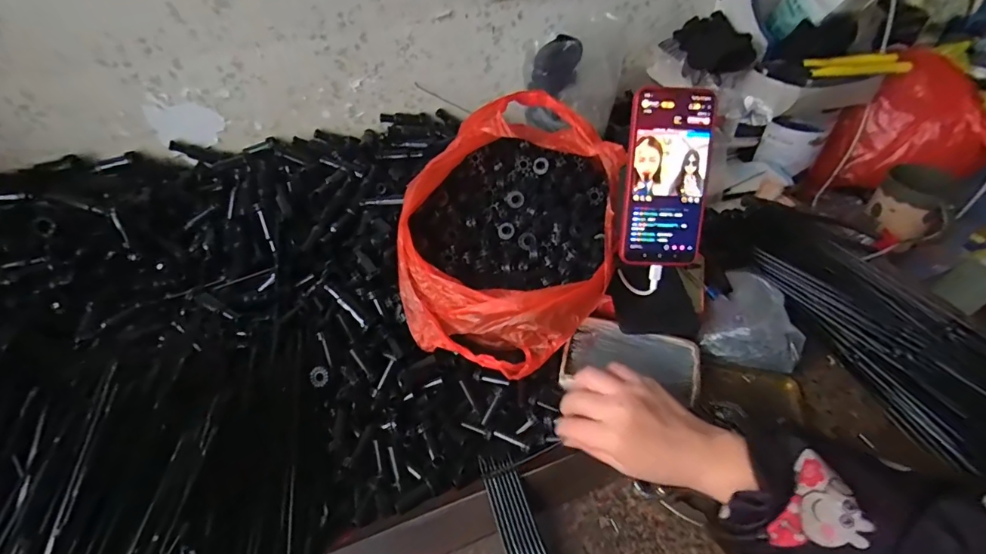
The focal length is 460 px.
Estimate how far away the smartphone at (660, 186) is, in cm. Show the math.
Edges: (675, 88), (658, 265)
Actual size across the line of sight ~ 16.8 cm
Size in pixels = sqrt((675 - 658)**2 + (265 - 88)**2) = 178 px
Depth = focal length * actual size / size in pixels = 460 * 16.8 / 178 = 43.4 cm
